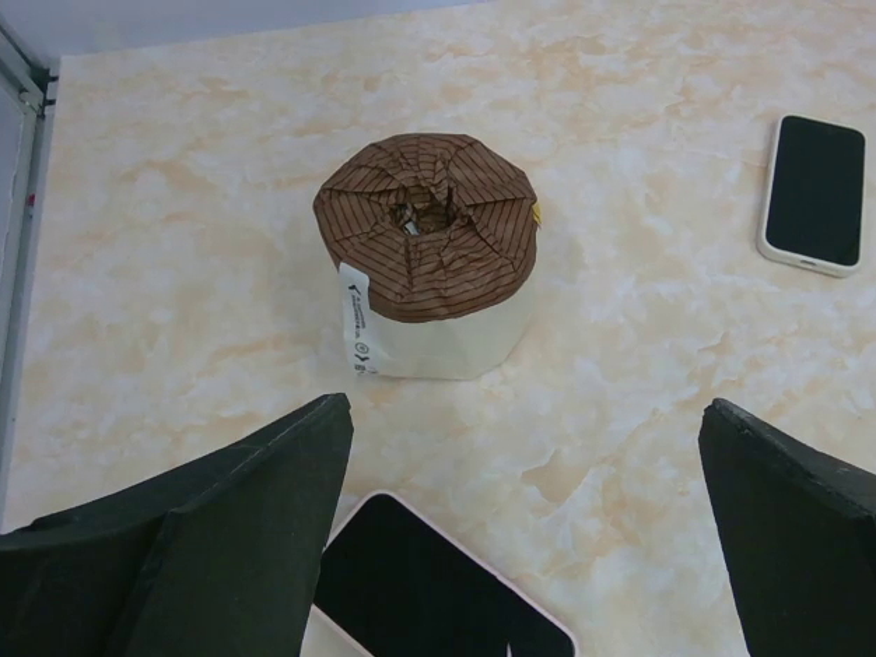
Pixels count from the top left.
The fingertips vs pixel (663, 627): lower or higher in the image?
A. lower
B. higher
B

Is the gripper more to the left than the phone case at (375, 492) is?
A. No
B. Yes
A

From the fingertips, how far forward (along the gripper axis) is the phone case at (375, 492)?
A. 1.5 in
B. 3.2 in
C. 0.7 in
B

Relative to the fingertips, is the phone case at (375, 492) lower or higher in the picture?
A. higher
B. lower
B

